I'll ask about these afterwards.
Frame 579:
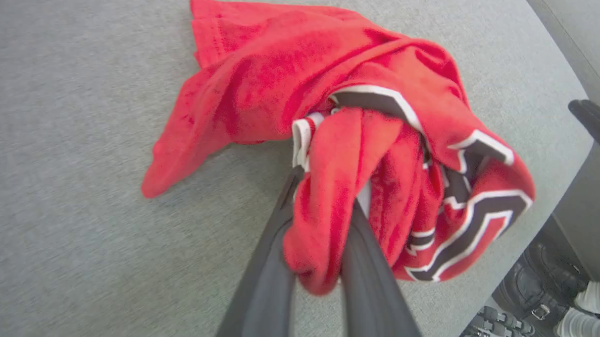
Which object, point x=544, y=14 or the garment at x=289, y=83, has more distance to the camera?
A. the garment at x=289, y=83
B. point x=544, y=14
B
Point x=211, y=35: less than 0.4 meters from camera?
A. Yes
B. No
A
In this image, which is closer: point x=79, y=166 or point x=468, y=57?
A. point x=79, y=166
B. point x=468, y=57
A
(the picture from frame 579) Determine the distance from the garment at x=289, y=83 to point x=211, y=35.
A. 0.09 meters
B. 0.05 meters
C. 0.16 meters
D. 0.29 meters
A
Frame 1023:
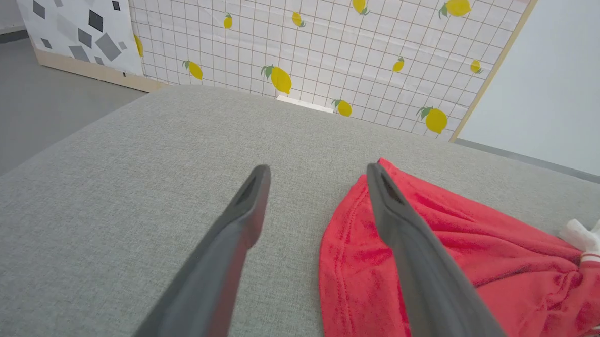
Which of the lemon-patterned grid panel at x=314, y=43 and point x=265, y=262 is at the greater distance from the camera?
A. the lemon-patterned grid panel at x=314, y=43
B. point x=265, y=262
A
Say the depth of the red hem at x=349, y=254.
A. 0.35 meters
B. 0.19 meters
B
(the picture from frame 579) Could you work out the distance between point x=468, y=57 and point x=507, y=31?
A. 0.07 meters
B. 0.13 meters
B
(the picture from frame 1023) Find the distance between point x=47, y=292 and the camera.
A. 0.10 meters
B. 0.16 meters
B
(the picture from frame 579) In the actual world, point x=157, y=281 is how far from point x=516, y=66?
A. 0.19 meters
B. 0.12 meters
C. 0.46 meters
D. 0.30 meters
C
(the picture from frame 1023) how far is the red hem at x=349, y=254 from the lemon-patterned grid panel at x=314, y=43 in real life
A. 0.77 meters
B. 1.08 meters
A
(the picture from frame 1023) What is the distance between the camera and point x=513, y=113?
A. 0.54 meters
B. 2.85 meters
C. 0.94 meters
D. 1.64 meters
C
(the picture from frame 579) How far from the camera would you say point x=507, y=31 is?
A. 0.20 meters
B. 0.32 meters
B
